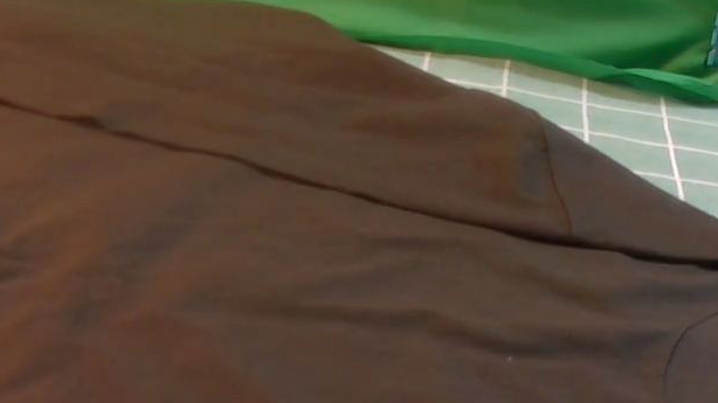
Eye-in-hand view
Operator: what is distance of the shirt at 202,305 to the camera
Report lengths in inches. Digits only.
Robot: 15.8
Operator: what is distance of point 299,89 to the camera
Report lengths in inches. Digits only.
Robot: 22.5
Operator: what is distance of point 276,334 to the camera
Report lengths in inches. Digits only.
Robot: 15.4
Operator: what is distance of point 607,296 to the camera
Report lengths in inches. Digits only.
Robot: 17.0
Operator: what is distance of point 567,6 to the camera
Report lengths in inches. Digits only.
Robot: 25.4
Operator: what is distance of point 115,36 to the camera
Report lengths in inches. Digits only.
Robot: 23.7
